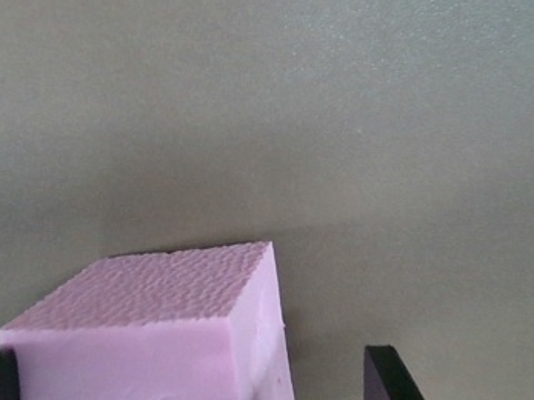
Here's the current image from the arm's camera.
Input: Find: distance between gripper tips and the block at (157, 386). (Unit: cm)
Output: 2 cm
